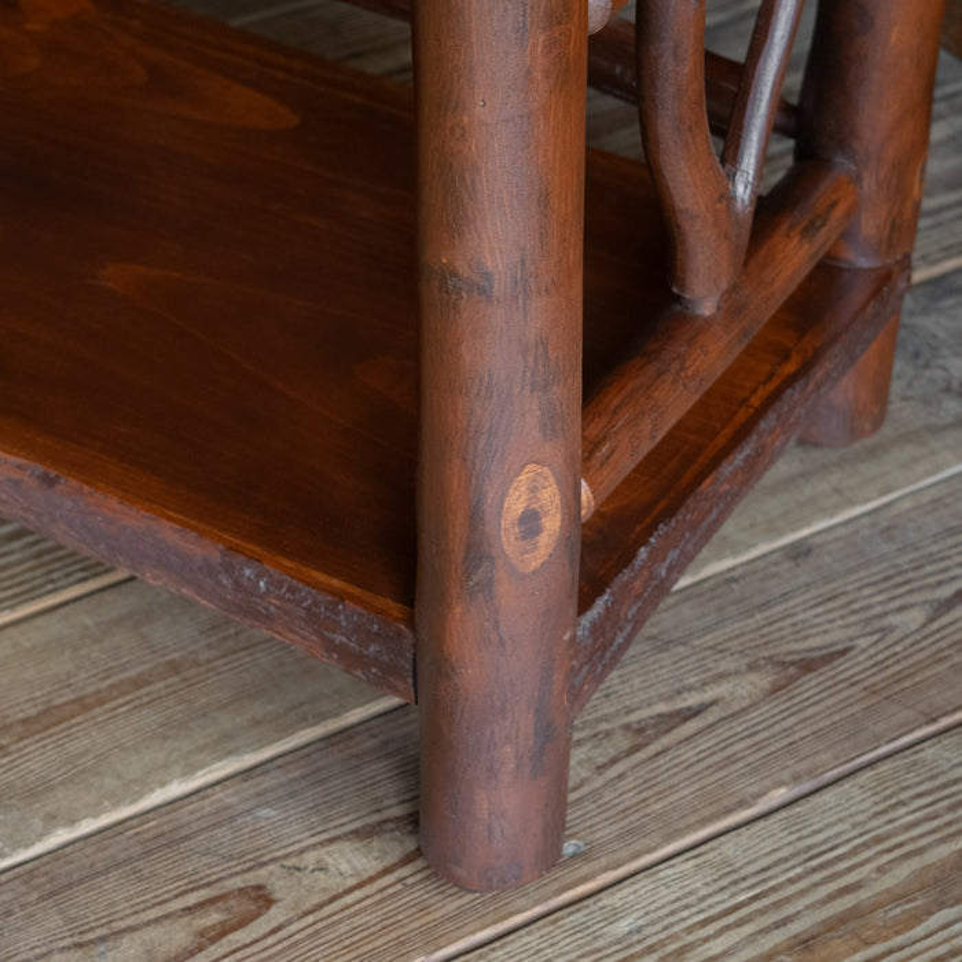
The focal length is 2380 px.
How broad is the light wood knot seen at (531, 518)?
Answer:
2.3 centimeters
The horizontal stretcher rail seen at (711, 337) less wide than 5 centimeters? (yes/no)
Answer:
Yes
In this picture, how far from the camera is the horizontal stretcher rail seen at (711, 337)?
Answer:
105.5 centimeters
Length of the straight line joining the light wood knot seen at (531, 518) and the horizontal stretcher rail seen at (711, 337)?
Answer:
15.5 centimeters
